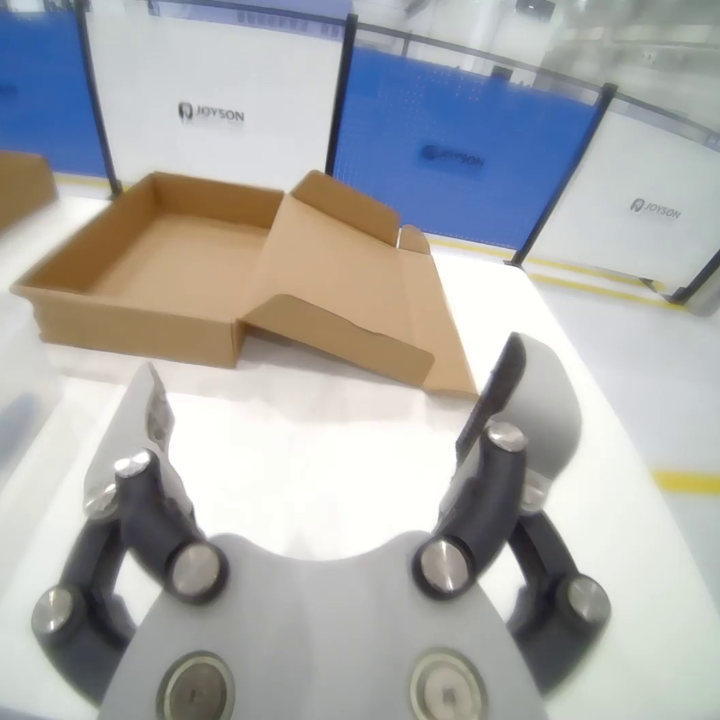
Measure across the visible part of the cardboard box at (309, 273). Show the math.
Actual size ≈ 49.0 cm
Edges: (66, 244), (441, 290)
Size in pixels = √((441 - 66)² + (290 - 244)²) = 378 px
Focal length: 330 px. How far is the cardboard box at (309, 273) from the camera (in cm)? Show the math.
Distance = focal length · actual size / size in pixels = 330 · 49.0 / 378 = 42.8 cm
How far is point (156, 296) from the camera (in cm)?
40.3
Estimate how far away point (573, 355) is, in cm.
44.0
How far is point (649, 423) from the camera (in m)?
1.573
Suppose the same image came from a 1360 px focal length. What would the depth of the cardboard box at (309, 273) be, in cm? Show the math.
Distance = focal length · actual size / size in pixels = 1360 · 49.0 / 378 = 176.3 cm
